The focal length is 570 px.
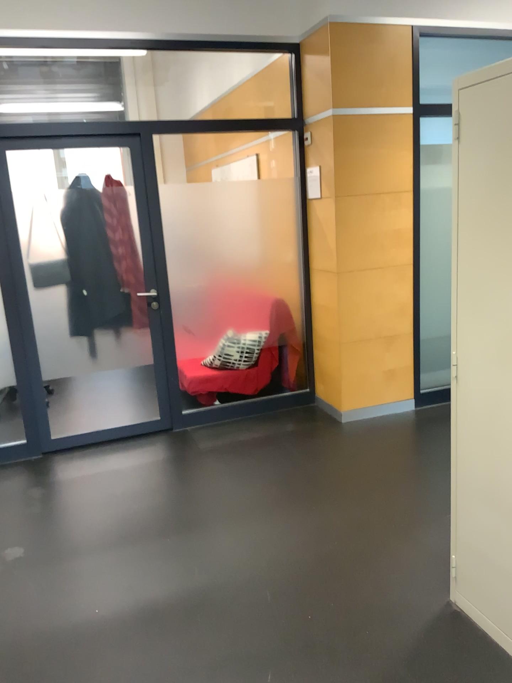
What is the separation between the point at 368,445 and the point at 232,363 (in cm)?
119

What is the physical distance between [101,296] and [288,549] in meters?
2.16

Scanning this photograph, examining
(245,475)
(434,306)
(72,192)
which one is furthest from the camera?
(434,306)

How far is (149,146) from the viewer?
3.80m

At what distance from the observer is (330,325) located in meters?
3.97

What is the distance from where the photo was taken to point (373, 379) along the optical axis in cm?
414

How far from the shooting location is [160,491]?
3248 millimetres

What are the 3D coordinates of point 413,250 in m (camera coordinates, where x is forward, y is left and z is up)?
(4.12, -1.15, 0.60)

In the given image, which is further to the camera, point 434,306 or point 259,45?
point 434,306

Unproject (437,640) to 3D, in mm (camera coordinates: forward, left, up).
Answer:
(2008, -643, -1078)

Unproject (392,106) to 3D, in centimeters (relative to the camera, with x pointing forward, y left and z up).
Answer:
(375, -90, 150)

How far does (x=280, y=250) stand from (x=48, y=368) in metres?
1.84

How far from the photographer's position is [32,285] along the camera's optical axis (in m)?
3.69

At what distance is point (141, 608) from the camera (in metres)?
2.29

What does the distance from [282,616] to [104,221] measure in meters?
2.71

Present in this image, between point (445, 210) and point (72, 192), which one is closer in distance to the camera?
point (72, 192)

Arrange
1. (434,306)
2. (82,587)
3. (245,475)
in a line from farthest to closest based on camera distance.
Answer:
(434,306)
(245,475)
(82,587)

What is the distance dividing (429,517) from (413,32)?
10.2 ft

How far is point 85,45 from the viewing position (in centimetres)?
359

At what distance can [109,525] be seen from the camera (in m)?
2.92

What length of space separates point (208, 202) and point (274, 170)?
77 cm

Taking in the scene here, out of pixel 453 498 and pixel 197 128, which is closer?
pixel 453 498

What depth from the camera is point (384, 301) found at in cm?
405
